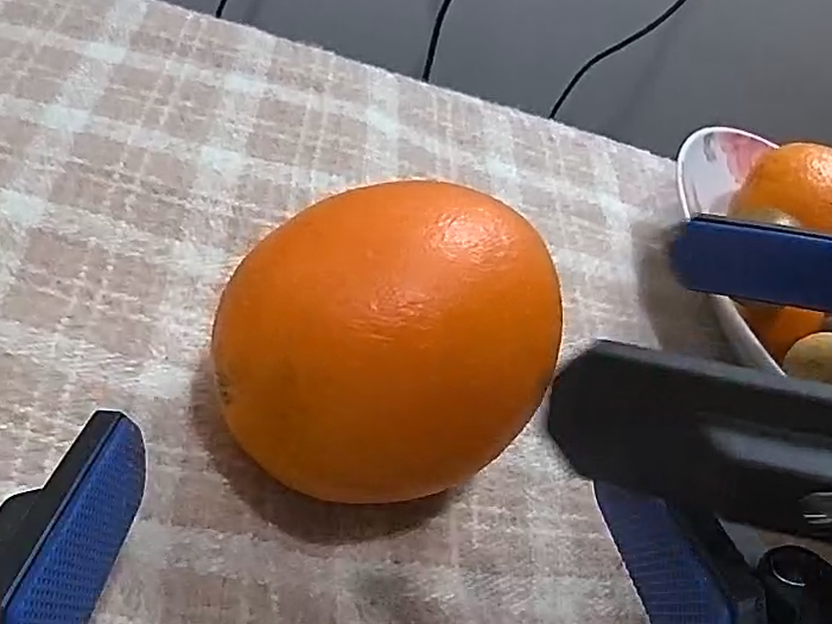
Question: Tell me the width of the big orange seen at [386, 341] in the real world. Give it in metres. Tell me briefly.
Answer: Looks like 0.068 m.

Question: depth of the big orange seen at [386, 341]
Give it in metres. Tell me briefly.
Answer: 0.121 m, roughly.

Question: I'd like the distance from the camera to the plate. Give it in metres. Tell me briefly.
Answer: 0.273 m from the camera.

